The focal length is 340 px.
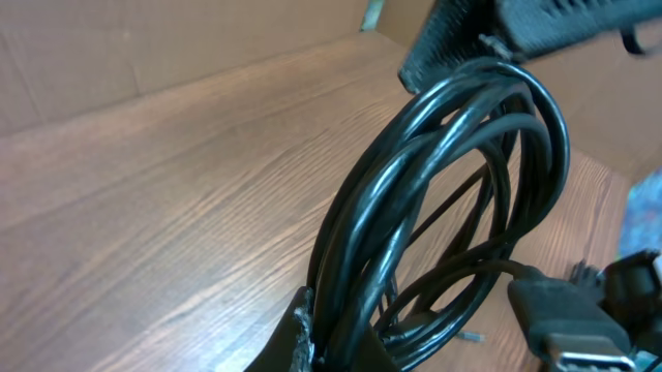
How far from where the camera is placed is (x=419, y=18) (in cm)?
96.0

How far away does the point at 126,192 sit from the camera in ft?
1.526

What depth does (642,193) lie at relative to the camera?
31.95 inches

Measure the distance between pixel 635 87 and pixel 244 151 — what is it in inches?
33.18

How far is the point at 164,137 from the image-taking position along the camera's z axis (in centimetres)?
55.0

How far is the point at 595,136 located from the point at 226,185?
87.2cm

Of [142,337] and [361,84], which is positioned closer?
[142,337]

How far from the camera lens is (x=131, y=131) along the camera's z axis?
1.784 ft

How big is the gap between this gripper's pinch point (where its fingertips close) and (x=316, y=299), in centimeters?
1.8

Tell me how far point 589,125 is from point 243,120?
0.815m

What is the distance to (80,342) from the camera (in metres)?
0.338

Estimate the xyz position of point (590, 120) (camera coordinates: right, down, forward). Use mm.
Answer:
(626, -161, 807)

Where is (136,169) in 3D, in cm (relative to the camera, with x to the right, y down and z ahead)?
(-29.0, -2.5, 49.4)

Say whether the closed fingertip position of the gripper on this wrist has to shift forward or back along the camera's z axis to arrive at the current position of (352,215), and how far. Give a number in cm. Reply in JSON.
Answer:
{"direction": "back", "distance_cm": 1.8}

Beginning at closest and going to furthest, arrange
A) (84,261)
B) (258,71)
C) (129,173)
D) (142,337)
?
1. (142,337)
2. (84,261)
3. (129,173)
4. (258,71)

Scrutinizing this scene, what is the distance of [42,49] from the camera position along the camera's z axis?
0.457 meters

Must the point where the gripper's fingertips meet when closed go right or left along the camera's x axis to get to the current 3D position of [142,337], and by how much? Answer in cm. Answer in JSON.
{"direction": "left", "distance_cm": 20.0}

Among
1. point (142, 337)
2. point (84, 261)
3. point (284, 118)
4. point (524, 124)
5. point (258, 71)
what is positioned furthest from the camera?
point (258, 71)

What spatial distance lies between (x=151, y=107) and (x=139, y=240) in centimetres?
27.5

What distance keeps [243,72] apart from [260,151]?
0.817ft

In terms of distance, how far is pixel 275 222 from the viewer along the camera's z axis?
0.489 m

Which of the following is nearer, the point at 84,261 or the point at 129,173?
the point at 84,261

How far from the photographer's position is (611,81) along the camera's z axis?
749 mm

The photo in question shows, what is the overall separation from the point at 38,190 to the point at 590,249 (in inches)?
34.70

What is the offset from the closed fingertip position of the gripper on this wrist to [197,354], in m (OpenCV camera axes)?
(-0.143, 0.146, 0.260)

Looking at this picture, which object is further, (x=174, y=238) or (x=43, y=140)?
(x=43, y=140)

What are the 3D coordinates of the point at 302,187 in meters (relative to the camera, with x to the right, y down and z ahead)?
(-0.048, 0.002, 0.548)
